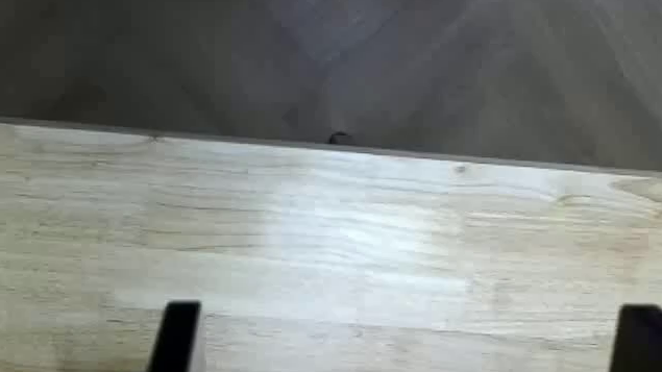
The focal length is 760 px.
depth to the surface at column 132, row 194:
56.9 cm
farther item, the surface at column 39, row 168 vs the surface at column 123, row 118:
The surface at column 123, row 118
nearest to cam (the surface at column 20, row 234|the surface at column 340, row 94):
The surface at column 20, row 234
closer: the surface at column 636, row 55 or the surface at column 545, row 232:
The surface at column 545, row 232
